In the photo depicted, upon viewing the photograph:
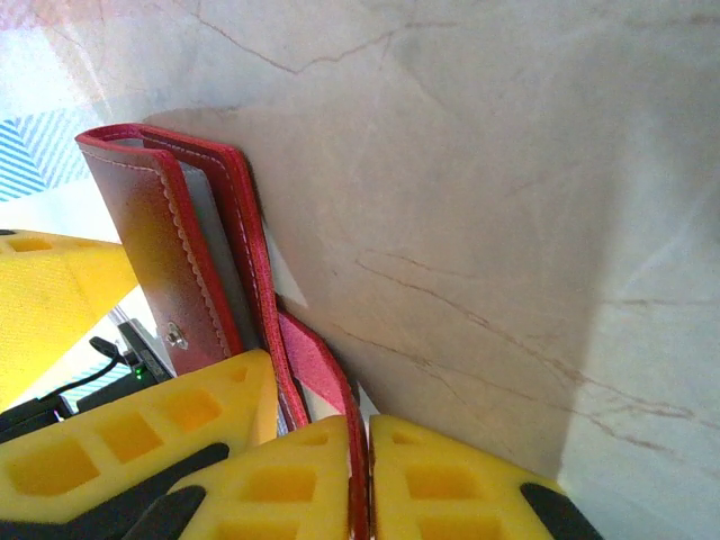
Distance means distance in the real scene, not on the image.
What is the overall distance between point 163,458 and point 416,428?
0.145 ft

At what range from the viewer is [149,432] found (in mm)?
80

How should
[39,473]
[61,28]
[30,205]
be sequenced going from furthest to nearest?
[30,205]
[61,28]
[39,473]

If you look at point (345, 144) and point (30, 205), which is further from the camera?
point (30, 205)

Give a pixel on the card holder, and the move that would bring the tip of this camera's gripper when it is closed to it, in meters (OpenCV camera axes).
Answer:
(158, 235), offset (-0.048, -0.044, 0.012)

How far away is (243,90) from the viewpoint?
3.16 inches

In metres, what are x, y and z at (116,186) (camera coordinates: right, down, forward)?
(-0.061, -0.022, 0.112)

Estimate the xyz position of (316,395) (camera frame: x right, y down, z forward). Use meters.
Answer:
(-0.010, 0.032, 0.113)

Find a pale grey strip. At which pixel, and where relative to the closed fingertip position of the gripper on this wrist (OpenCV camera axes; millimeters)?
(214, 242), offset (-33, -42, 6)

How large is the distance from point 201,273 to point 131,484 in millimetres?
43

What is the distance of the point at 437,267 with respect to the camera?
0.061 metres

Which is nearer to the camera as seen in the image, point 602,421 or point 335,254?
point 602,421

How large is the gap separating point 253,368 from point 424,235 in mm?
58

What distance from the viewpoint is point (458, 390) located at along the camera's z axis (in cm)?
7.0

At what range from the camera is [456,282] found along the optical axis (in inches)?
2.35

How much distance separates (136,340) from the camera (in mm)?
418

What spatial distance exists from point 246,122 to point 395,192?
0.039 meters

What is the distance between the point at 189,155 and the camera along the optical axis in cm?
10.0

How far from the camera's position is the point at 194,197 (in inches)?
3.69
